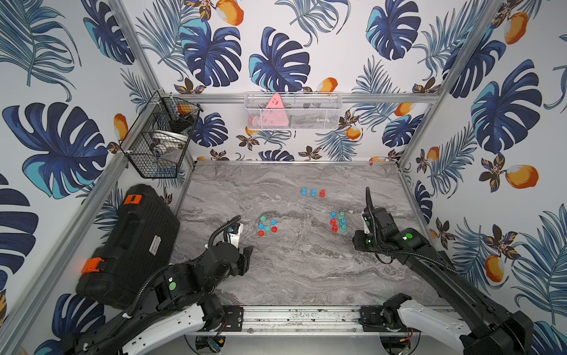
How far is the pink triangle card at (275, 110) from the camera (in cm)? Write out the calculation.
Opposite edges: (275, 93), (275, 126)
True size ~ 13.2 cm
Size in the image = 126 - 93 = 33 px
Focal length ~ 220 px
Distance = focal length * true size / size in the image = 220 * 13.2 / 33 = 88.0 cm
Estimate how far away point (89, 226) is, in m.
0.577
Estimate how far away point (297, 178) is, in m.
1.169
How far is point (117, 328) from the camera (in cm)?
42.9
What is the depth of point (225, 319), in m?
0.754
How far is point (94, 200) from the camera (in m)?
0.596
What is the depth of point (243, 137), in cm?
116.0
